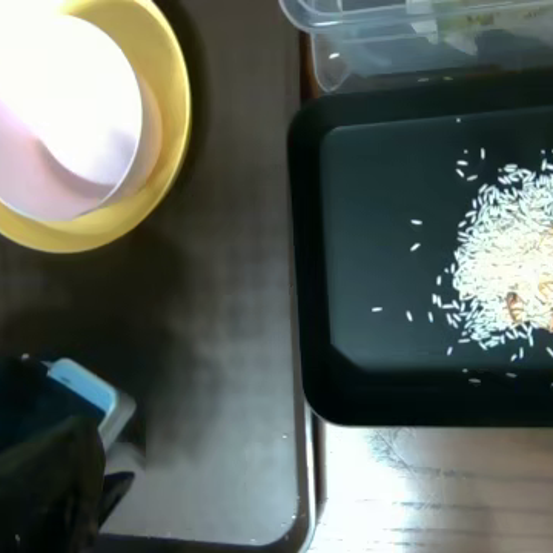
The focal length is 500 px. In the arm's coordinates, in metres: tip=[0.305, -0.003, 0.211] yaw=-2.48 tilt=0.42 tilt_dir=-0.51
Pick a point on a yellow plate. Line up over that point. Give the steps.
Yellow plate: pixel (155, 46)
Going straight down, the gripper lands at: (400, 317)
Error right in the picture: about -0.154 m
Error up in the picture: about 0.168 m
Picture right, in the arm's axes = (cos(yaw), sin(yaw)) = (cos(-2.48), sin(-2.48)) = (-0.789, -0.614)
Picture up, in the arm's axes = (-sin(yaw), cos(yaw)) = (0.614, -0.789)
Move = error right * picture right + error up * picture up = -0.154 * (-0.789, -0.614) + 0.168 * (0.614, -0.789) = (0.225, -0.038) m
New position = tip + move = (0.305, -0.003) + (0.225, -0.038) = (0.530, -0.041) m
Length of the move = sqrt(0.225^2 + (-0.038)^2) = 0.228 m
Lined up to begin with (within 0.02 m)? 0.228 >= 0.02, so no
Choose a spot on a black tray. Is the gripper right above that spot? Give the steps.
Black tray: pixel (378, 143)
Going straight down, the gripper lands at: (400, 317)
Error right in the picture: about -0.015 m
Error up in the picture: about 0.106 m
Picture right, in the arm's axes = (cos(yaw), sin(yaw)) = (cos(-2.48), sin(-2.48)) = (-0.789, -0.614)
Picture up, in the arm's axes = (-sin(yaw), cos(yaw)) = (0.614, -0.789)
Move = error right * picture right + error up * picture up = -0.015 * (-0.789, -0.614) + 0.106 * (0.614, -0.789) = (0.077, -0.074) m
New position = tip + move = (0.305, -0.003) + (0.077, -0.074) = (0.382, -0.077) m
Length of the move = sqrt(0.077^2 + (-0.074)^2) = 0.107 m
Lined up (within 0.02 m)? 0.107 >= 0.02, so no
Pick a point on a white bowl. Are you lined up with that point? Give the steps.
White bowl: pixel (60, 109)
Going straight down, the gripper lands at: (400, 317)
Error right in the picture: about -0.231 m
Error up in the picture: about 0.135 m
Picture right, in the arm's axes = (cos(yaw), sin(yaw)) = (cos(-2.48), sin(-2.48)) = (-0.789, -0.614)
Picture up, in the arm's axes = (-sin(yaw), cos(yaw)) = (0.614, -0.789)
Move = error right * picture right + error up * picture up = -0.231 * (-0.789, -0.614) + 0.135 * (0.614, -0.789) = (0.265, 0.035) m
New position = tip + move = (0.305, -0.003) + (0.265, 0.035) = (0.570, 0.032) m
Length of the move = sqrt(0.265^2 + 0.035^2) = 0.267 m
Lined up (within 0.02 m)? 0.267 >= 0.02, so no
